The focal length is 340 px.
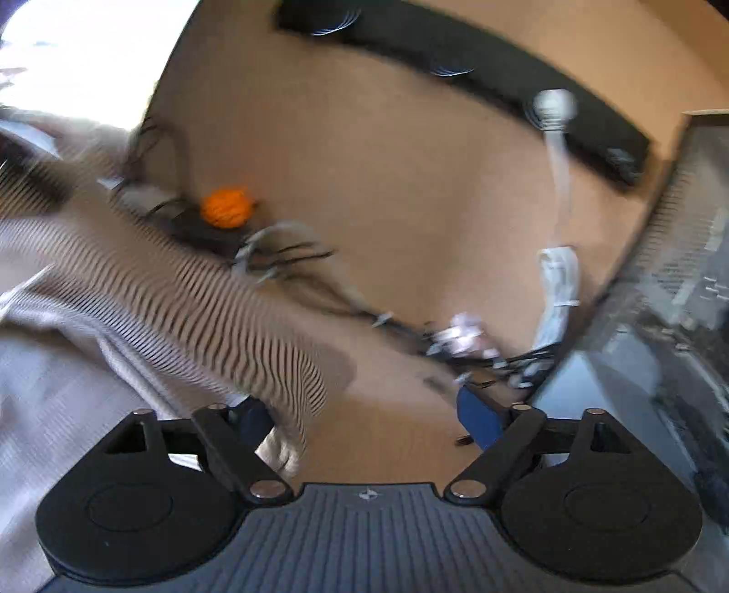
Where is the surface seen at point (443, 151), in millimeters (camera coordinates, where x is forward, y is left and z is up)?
(335, -85, 167)

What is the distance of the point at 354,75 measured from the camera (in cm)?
31.8

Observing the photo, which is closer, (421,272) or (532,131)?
(532,131)

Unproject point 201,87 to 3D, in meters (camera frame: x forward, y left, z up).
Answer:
(0.356, 0.223, 0.298)

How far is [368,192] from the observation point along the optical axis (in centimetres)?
37.4

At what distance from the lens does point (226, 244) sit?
0.380 meters

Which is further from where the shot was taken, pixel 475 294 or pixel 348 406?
pixel 475 294

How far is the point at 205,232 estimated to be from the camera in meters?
0.383

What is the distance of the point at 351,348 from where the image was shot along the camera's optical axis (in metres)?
0.381

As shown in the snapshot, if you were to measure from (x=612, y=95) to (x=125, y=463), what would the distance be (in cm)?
45.7

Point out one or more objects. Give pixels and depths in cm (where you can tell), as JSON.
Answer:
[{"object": "black power strip", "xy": [456, 69], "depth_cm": 28.1}, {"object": "garment", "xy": [205, 310]}]

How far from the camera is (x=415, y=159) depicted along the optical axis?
346mm

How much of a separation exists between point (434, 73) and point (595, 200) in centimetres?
22.6

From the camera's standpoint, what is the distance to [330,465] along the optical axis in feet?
0.842

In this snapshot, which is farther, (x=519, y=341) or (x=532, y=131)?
(x=519, y=341)

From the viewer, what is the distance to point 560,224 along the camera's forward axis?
1.089 ft

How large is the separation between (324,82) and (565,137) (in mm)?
273

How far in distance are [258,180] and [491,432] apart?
15.69 inches
